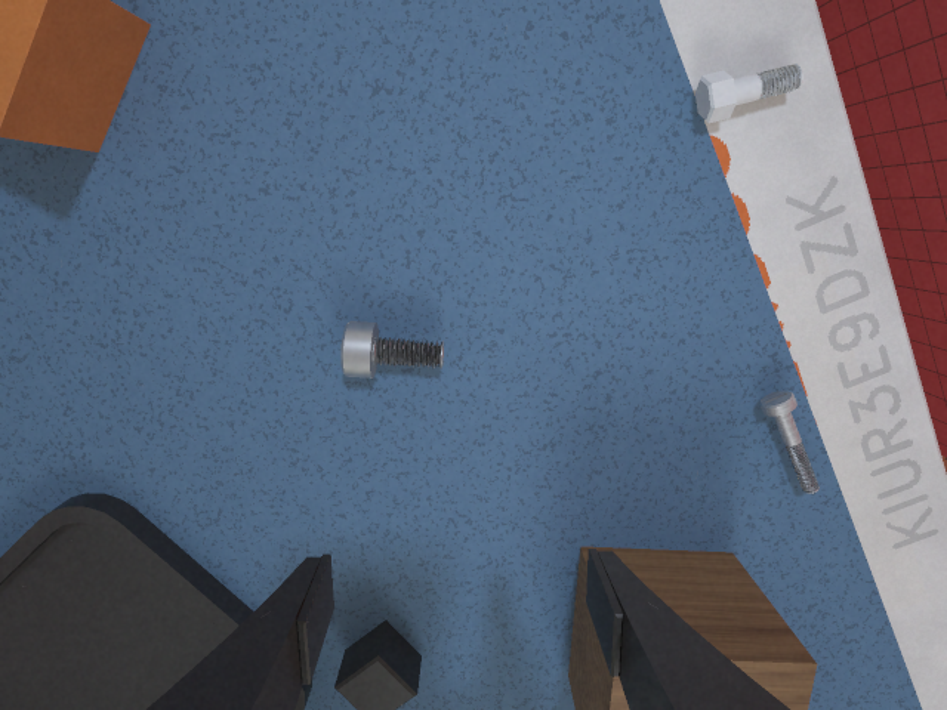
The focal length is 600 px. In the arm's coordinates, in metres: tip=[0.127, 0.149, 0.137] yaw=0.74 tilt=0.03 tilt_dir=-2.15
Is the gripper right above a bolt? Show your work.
Bolt: at (376, 349)
Spot straight below the gripper: (466, 398)
Gap right in the picture ~ -0.030 m
Gap up in the picture ~ 0.021 m
Picture right, in the arm's axes = (cos(yaw), sin(yaw)) = (cos(0.74), sin(0.74)) = (0.738, 0.674)
Picture up, in the arm's axes = (-sin(yaw), cos(yaw)) = (-0.674, 0.738)
Move = gap right * picture right + gap up * picture up = -0.030 * (0.738, 0.674) + 0.021 * (-0.674, 0.738) = (-0.036, -0.005) m
New position = tip + move = (0.127, 0.149) + (-0.036, -0.005) = (0.091, 0.144) m
Length of the move = sqrt((-0.036)**2 + (-0.005)**2) = 0.036 m
Lined up (within 0.02 m)? 0.036 >= 0.02, so no
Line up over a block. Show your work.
Block: at (710, 610)
Spot straight below the gripper: (466, 398)
Gap right in the picture ~ 0.081 m
Gap up in the picture ~ -0.063 m
Picture right, in the arm's axes = (cos(yaw), sin(yaw)) = (cos(0.74), sin(0.74)) = (0.738, 0.674)
Picture up, in the arm's axes = (-sin(yaw), cos(yaw)) = (-0.674, 0.738)
Move = gap right * picture right + gap up * picture up = 0.081 * (0.738, 0.674) + (-0.063) * (-0.674, 0.738) = (0.102, 0.008) m
New position = tip + move = (0.127, 0.149) + (0.102, 0.008) = (0.229, 0.157) m
Length of the move = sqrt(0.102**2 + 0.008**2) = 0.102 m
Already lined up (within 0.02 m)? 0.102 >= 0.02, so no
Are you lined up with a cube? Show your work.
Cube: at (379, 670)
Spot straight below the gripper: (466, 398)
Gap right in the picture ~ -0.032 m
Gap up in the picture ~ -0.098 m
Picture right, in the arm's axes = (cos(yaw), sin(yaw)) = (cos(0.74), sin(0.74)) = (0.738, 0.674)
Picture up, in the arm's axes = (-sin(yaw), cos(yaw)) = (-0.674, 0.738)
Move = gap right * picture right + gap up * picture up = -0.032 * (0.738, 0.674) + (-0.098) * (-0.674, 0.738) = (0.042, -0.094) m
New position = tip + move = (0.127, 0.149) + (0.042, -0.094) = (0.169, 0.055) m
Length of the move = sqrt(0.042**2 + (-0.094)**2) = 0.103 m
Lined up (within 0.02 m)? 0.103 >= 0.02, so no
